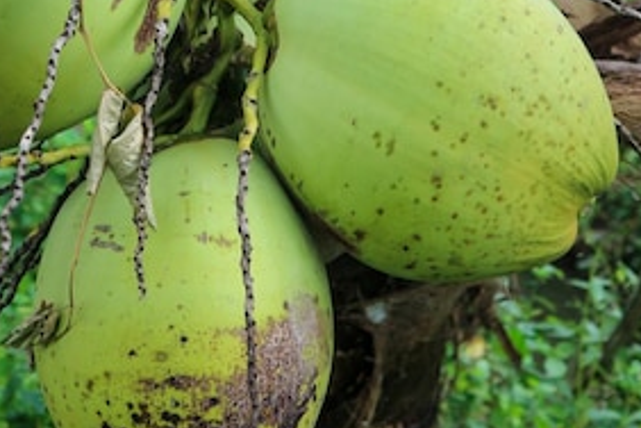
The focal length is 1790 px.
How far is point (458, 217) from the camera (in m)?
1.015
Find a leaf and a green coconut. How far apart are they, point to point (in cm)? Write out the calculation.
Leaf: at (119, 149), depth: about 98.3 cm
Green coconut: at (185, 344), depth: about 101.4 cm
Offset across the image: about 12.0 cm
Depth offset = 101.4 - 98.3 = 3.1 cm
Straight-line distance = sqrt(offset across the image^2 + depth offset^2) = sqrt(12.0^2 + 3.1^2) = 12.4 cm
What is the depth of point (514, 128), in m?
1.010
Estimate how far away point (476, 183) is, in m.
1.010
